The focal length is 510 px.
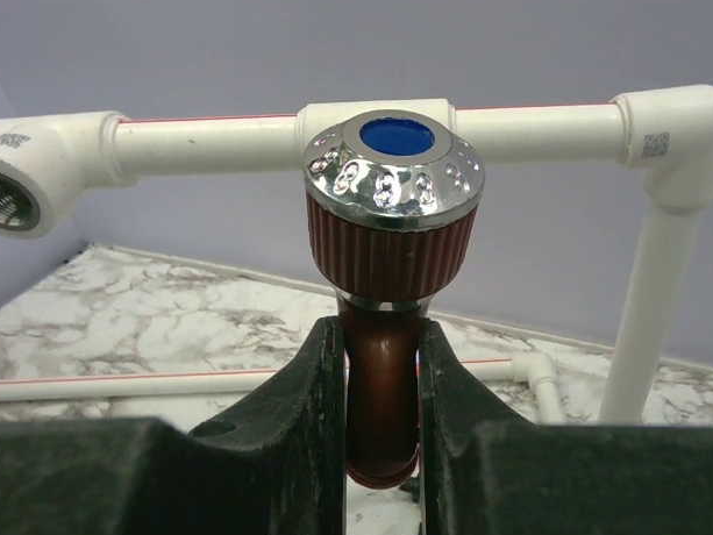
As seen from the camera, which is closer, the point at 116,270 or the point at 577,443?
the point at 577,443

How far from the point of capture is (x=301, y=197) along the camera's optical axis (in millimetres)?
680

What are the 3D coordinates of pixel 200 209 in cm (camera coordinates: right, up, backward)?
(-23.1, 8.7, -78.0)

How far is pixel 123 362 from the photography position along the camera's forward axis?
67.6 centimetres

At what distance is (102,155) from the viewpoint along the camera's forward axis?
218mm

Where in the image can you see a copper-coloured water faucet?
[384, 252]

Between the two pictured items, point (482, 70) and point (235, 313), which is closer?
point (482, 70)

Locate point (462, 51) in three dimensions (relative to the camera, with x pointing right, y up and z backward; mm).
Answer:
(104, 210, -481)

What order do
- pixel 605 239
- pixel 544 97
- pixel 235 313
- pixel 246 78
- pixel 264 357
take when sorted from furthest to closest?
pixel 235 313 > pixel 264 357 > pixel 246 78 > pixel 605 239 > pixel 544 97

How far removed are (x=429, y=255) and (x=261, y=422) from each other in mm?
45

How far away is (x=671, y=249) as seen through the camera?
0.225 meters

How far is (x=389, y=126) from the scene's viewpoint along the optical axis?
10.5cm

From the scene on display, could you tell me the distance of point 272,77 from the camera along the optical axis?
590 millimetres

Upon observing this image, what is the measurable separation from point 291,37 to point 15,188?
16.25 inches

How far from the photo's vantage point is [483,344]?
0.629 metres

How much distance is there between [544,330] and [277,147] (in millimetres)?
521

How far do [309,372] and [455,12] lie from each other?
0.458m

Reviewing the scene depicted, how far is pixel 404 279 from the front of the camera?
4.07 inches
